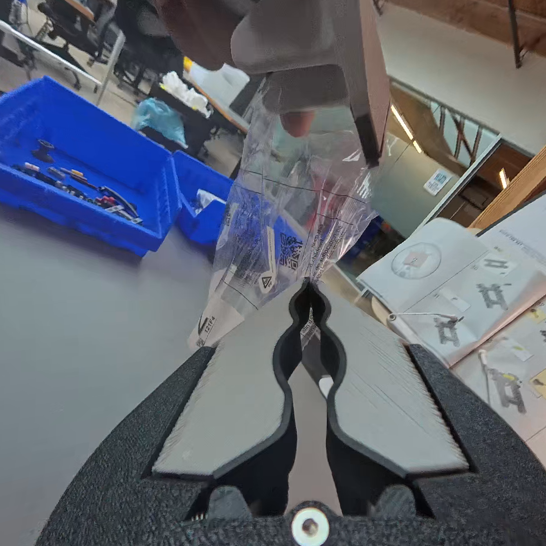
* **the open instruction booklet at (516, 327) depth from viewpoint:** 41.1 centimetres.
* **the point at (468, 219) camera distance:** 381.3 centimetres.
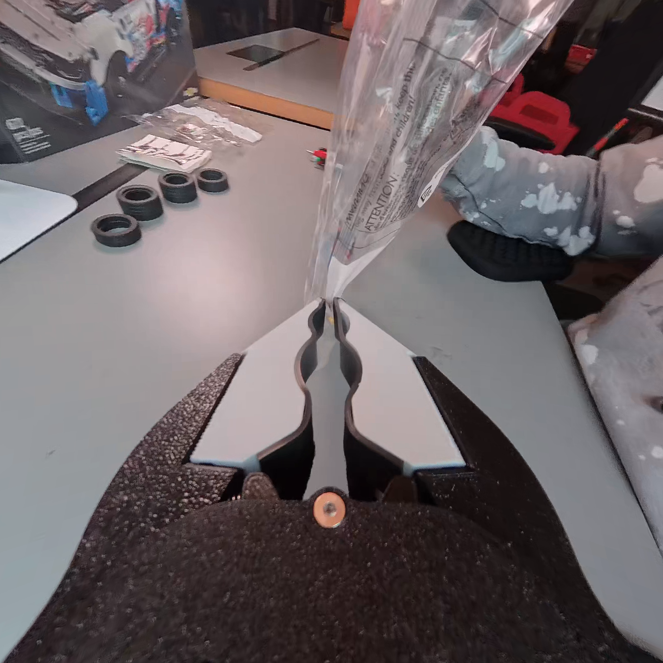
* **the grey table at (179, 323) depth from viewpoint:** 25.2 centimetres.
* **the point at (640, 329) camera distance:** 25.7 centimetres.
